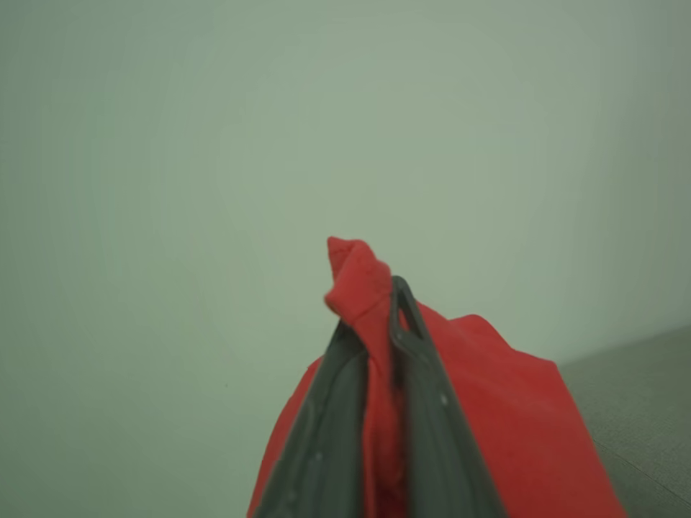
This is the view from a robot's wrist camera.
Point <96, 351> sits 46.4 cm from the camera.
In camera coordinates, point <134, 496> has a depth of 50.5 cm.
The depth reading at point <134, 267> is 46.1 cm.
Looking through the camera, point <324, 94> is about 48.0 cm away.
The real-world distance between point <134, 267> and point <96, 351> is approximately 12.2 cm.
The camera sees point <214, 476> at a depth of 53.8 cm.
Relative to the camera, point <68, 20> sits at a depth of 38.3 cm.
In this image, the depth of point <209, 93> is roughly 44.1 cm.
